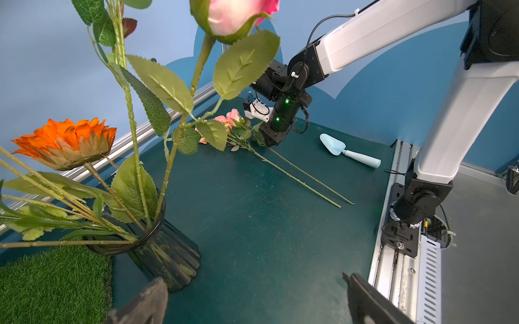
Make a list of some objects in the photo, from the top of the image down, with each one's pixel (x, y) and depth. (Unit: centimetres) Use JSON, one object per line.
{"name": "pink rose", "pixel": [229, 21], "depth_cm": 10.0}
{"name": "pink rose", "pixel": [233, 116], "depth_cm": 58.6}
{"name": "orange artificial flower", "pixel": [67, 145], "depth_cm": 19.4}
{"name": "light blue trowel", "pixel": [335, 147], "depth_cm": 58.5}
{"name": "dark glass vase", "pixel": [164, 251], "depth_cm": 27.6}

